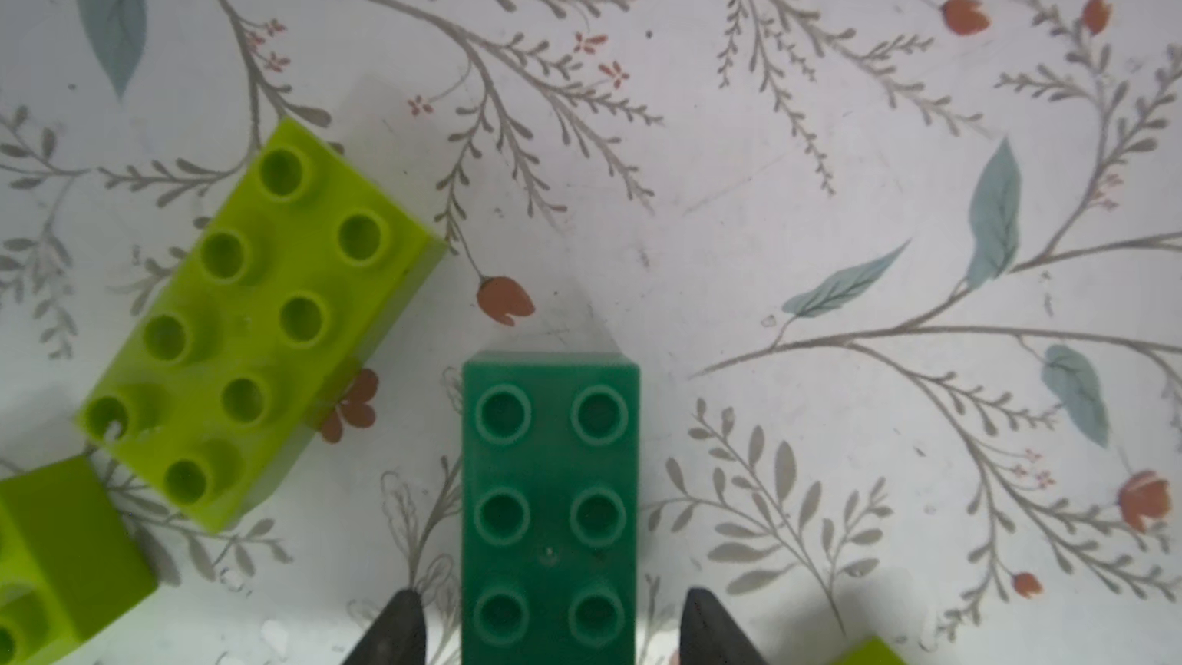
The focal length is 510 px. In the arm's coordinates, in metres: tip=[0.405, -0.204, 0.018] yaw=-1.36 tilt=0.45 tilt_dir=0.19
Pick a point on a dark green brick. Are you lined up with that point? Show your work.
Dark green brick: at (550, 505)
Where the gripper would land: (560, 614)
Error right in the picture: about -0.001 m
Error up in the picture: about 0.022 m
Picture right, in the arm's axes = (cos(yaw), sin(yaw)) = (cos(-1.36), sin(-1.36)) = (0.209, -0.978)
Picture up, in the arm's axes = (-sin(yaw), cos(yaw)) = (0.978, 0.209)
Move = error right * picture right + error up * picture up = -0.001 * (0.209, -0.978) + 0.022 * (0.978, 0.209) = (0.021, 0.006) m
New position = tip + move = (0.405, -0.204) + (0.021, 0.006) = (0.426, -0.198) m
Distance to move = sqrt(0.021^2 + 0.006^2) = 0.022 m
Lined up (within 0.02 m)? 0.022 >= 0.02, so no
